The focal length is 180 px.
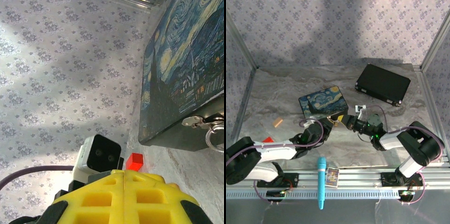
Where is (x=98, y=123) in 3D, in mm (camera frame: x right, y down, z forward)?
(-50, 44, 707)

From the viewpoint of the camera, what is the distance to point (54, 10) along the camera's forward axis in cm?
69.0

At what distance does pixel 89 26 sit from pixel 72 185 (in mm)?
672

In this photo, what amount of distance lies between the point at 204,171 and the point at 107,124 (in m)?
0.497

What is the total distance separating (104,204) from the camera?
7.3cm

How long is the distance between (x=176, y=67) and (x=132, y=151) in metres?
0.432

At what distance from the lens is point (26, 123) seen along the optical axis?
67.3 cm

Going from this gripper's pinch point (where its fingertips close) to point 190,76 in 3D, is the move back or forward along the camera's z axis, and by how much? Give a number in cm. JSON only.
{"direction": "forward", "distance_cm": 6.2}

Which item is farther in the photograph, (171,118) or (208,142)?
(171,118)

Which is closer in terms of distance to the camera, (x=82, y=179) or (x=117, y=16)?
(x=82, y=179)

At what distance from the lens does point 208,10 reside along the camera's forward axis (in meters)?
0.145

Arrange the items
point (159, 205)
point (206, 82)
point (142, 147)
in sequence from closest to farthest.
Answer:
point (159, 205) < point (206, 82) < point (142, 147)

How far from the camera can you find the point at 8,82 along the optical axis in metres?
0.667

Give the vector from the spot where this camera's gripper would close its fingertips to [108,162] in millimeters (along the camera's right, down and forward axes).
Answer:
(-10, 24, 120)

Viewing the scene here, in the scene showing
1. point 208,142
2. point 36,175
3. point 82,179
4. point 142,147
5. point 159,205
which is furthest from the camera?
point 36,175

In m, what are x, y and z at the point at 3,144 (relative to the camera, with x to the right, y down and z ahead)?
(-0.383, 0.117, 0.663)

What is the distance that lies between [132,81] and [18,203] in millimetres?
603

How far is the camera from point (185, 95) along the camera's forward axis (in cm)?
15.7

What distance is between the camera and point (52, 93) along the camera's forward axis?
0.686 m

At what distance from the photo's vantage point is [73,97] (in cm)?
69.6

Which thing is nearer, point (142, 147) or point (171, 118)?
point (171, 118)

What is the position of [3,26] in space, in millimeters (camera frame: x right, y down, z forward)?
(-387, -305, 668)

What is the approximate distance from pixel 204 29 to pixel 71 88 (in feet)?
1.955

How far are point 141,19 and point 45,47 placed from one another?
39.4cm

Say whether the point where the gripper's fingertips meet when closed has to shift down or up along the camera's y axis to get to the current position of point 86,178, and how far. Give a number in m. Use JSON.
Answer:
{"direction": "down", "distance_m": 0.039}

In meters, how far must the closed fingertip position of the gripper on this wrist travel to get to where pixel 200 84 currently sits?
0.096

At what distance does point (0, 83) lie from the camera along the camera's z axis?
0.664m
